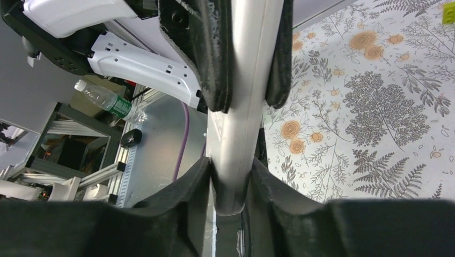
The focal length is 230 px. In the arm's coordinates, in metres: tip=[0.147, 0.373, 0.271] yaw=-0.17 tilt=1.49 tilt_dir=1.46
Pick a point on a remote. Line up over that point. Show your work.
Remote: at (244, 107)
Where the gripper would land: (337, 228)
Offset right in the picture ≈ 0.042 m, after correcting for the viewing angle (in raw pixels, the point is left of the landing spot)
Offset up in the picture ≈ -0.008 m, after correcting for the viewing angle (in raw pixels, the point is above the landing spot)
Picture right, in the arm's axes = (cos(yaw), sin(yaw)) = (cos(-0.17), sin(-0.17)) = (0.986, -0.169)
Picture up, in the arm's axes = (-sin(yaw), cos(yaw)) = (0.169, 0.986)
Move = offset right × picture right + offset up × picture up = 0.042 × (0.986, -0.169) + (-0.008) × (0.169, 0.986) = (0.040, -0.015) m
Target = tip + move = (0.147, 0.373) + (0.040, -0.015) = (0.187, 0.358) m
Distance to move = √(0.040² + (-0.015)²) = 0.043 m
Lined up already (within 0.02 m)? 0.043 ≥ 0.02, so no
